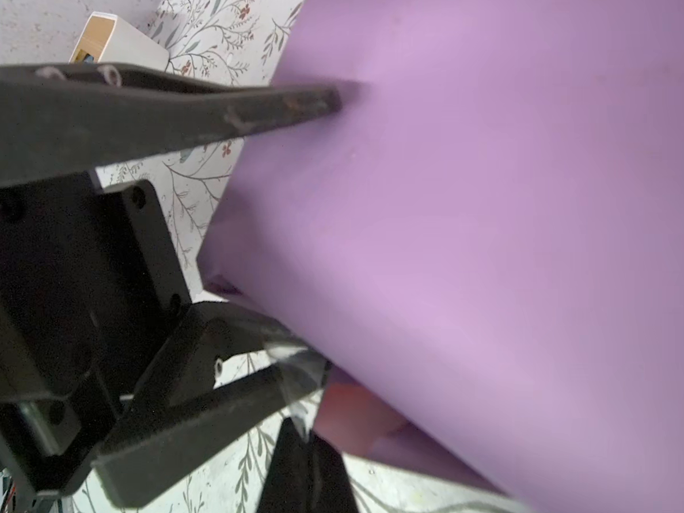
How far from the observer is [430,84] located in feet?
0.242

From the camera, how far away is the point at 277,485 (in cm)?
7.4

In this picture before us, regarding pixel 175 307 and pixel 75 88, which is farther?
pixel 175 307

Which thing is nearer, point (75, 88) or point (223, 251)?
point (75, 88)

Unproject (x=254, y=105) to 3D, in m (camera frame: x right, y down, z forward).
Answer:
(-0.019, -0.030, 0.078)

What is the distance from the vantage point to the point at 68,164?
7.1cm

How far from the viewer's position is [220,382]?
212mm

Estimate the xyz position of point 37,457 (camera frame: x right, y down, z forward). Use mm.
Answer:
(-83, 51, 103)

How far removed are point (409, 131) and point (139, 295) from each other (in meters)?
0.105

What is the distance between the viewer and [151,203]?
0.433 ft

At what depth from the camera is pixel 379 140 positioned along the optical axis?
0.254ft

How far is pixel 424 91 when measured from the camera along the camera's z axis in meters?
0.074

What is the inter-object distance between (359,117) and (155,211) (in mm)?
89

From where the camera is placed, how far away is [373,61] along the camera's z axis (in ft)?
0.286

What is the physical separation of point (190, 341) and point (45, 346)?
47mm

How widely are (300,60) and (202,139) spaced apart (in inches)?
1.76

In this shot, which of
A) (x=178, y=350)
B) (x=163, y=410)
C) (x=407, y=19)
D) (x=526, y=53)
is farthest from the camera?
(x=178, y=350)

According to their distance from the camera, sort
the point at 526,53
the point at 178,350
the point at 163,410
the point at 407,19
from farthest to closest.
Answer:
1. the point at 178,350
2. the point at 163,410
3. the point at 407,19
4. the point at 526,53

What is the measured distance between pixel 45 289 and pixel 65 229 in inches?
0.78

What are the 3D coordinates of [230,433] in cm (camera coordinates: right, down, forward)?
(-3.0, 4.3, 10.4)

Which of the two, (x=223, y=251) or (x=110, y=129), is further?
(x=223, y=251)

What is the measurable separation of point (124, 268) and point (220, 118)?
7.4 cm

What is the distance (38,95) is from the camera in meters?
0.065
